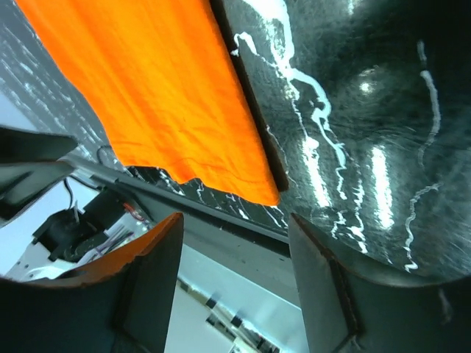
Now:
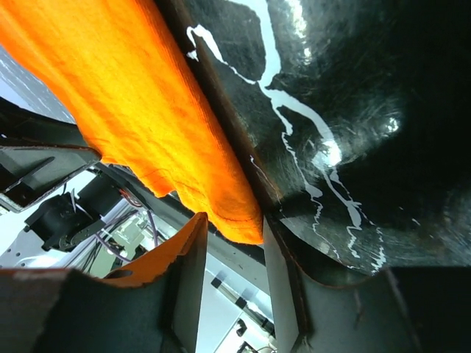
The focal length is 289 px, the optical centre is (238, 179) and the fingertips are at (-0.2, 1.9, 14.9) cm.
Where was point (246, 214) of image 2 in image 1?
[263, 176]
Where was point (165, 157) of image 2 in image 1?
[193, 143]
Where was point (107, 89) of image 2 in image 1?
[153, 89]
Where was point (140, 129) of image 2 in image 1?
[175, 120]
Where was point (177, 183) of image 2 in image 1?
[202, 165]
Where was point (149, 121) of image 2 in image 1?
[185, 112]
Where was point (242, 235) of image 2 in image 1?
[260, 196]
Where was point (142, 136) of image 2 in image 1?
[174, 127]
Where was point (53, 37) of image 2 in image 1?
[118, 50]
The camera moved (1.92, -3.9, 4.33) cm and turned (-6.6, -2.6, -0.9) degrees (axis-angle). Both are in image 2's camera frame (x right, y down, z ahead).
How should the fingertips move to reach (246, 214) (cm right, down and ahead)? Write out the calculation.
In image 1: (263, 176)
Lens distortion: small
Without the rotation = (263, 176) rotated by (6.6, 2.6, 0.9) degrees = (277, 143)
Parallax in y = 143 - 214 = -71 px
Pixels from centre = 143 - 179 = -36 px
Depth = (focal length · move down - pixels from centre · move ahead) / parallax = (289 · (-3.9) - (-36) · 4.33) / (-71) = (-1127.1 - (-155.88)) / (-71) = -971.22 / (-71) = 13.7 cm
Right of the camera = (x - centre x) · depth / focal length = (246 - 238) · 13.7 / 289 = 0.4 cm
Down from the camera = (y - centre y) · depth / focal length = (214 - 179) · 13.7 / 289 = 1.7 cm
Offset = (right, down, depth) - fingertips = (0.4, 1.7, 13.7) - (-0.2, 1.9, 14.9) = (0.6, -0.2, -1.2) cm
Would closing now pinch that exact spot? maybe
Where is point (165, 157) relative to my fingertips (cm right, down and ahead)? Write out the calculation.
In image 1: (193, 143)
Lens distortion: small
Without the rotation = (193, 143) rotated by (6.6, 2.6, 0.9) degrees = (206, 108)
Parallax in y = 108 - 157 = -49 px
Pixels from centre = 108 - 179 = -71 px
Depth = (focal length · move down - pixels from centre · move ahead) / parallax = (289 · (-3.9) - (-71) · 4.33) / (-49) = (-1127.1 - (-307.43)) / (-49) = -819.67 / (-49) = 16.7 cm
Right of the camera = (x - centre x) · depth / focal length = (165 - 238) · 16.7 / 289 = -4.2 cm
Down from the camera = (y - centre y) · depth / focal length = (157 - 179) · 16.7 / 289 = -1.3 cm
Offset = (right, down, depth) - fingertips = (-4.2, -1.3, 16.7) - (-0.2, 1.9, 14.9) = (-4.0, -3.2, 1.8) cm
Would closing now pinch that exact spot? no
